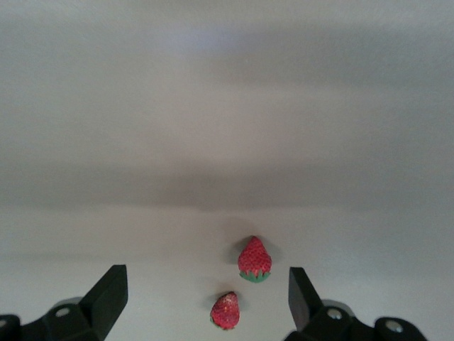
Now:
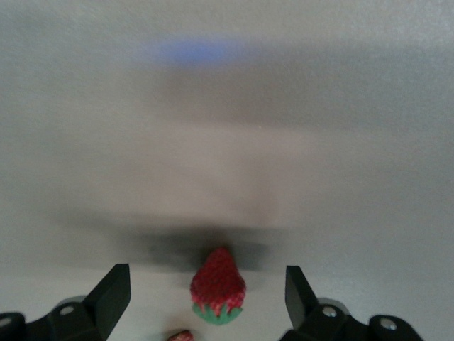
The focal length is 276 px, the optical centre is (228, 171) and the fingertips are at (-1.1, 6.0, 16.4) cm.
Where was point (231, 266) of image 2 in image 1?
[263, 248]
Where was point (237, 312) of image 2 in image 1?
[267, 274]
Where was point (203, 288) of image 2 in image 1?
[246, 262]
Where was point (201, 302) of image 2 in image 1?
[246, 269]
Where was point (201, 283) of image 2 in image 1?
[244, 259]
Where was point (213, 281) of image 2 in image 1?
[253, 257]
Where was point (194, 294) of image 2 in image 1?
[241, 265]
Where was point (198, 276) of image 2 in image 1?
[242, 255]
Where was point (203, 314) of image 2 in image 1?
[247, 276]
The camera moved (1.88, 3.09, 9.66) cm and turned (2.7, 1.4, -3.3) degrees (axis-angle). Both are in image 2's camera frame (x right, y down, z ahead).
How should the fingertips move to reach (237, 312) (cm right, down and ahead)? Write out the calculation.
Match in image 1: (267, 274)
Lens distortion: small
With the camera's turn undone = (267, 274) rotated by (-2.7, -1.4, 3.3) degrees = (254, 291)
Parallax in y = 291 − 312 = -21 px
Pixels from centre = 291 − 171 = 120 px
Depth = (focal length × move down − pixels from centre × move ahead) ÷ parallax = (276 × 3.09 − 120 × 9.66) ÷ (-21) = (852.84 − 1159.2) ÷ (-21) = -306.36 ÷ (-21) = 14.6 cm
Right of the camera = (x − centre x) × depth ÷ focal length = (237 − 228) × 14.6 ÷ 276 = 0.5 cm
Down from the camera = (y − centre y) × depth ÷ focal length = (312 − 171) × 14.6 ÷ 276 = 7.5 cm
Offset = (right, down, depth) − fingertips = (0.5, 7.5, 14.6) − (-1.1, 6.0, 16.4) = (1.6, 1.5, -1.8) cm
Would the fingertips close on that exact spot? maybe
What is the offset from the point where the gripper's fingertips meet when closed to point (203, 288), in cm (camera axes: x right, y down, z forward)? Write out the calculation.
Match in image 1: (246, 262)
Lens distortion: small
With the camera's turn undone = (246, 262) rotated by (-2.7, -1.4, 3.3) degrees = (234, 277)
Parallax in x = 234 − 203 = 31 px
Pixels from centre = 234 − 228 = 6 px
Depth = (focal length × move right − pixels from centre × move ahead) ÷ parallax = (276 × 1.88 − 6 × 9.66) ÷ 31 = (518.88 − 57.96) ÷ 31 = 460.92 ÷ 31 = 14.9 cm
Right of the camera = (x − centre x) × depth ÷ focal length = (203 − 228) × 14.9 ÷ 276 = -1.3 cm
Down from the camera = (y − centre y) × depth ÷ focal length = (288 − 171) × 14.9 ÷ 276 = 6.3 cm
Offset = (right, down, depth) − fingertips = (-1.3, 6.3, 14.9) − (-1.1, 6.0, 16.4) = (-0.2, 0.3, -1.5) cm
Would the fingertips close on that exact spot? yes
